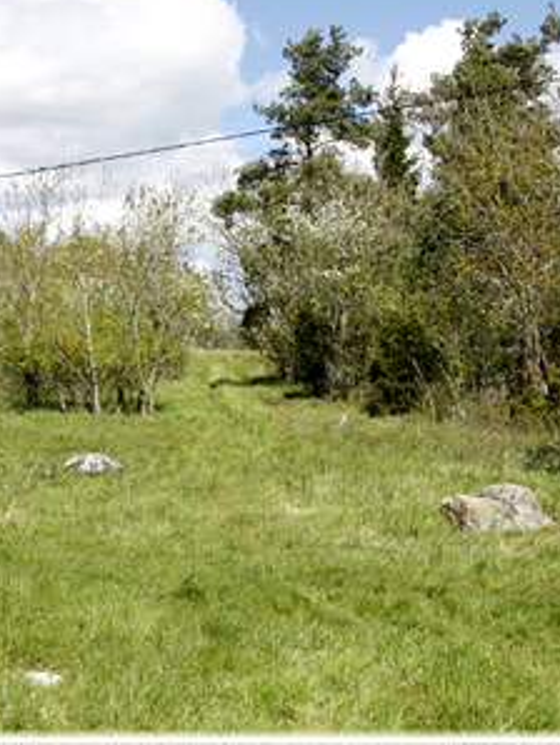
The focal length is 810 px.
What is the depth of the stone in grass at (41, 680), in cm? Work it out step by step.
Endpoints: (24, 676), (62, 680)
Physical size ~ 21.1 cm
Apparent size = sqrt((62 - 24)**2 + (680 - 676)**2) = 38 px
Distance = focal length * physical size / apparent size = 810 * 21.1 / 38 = 449.8 cm
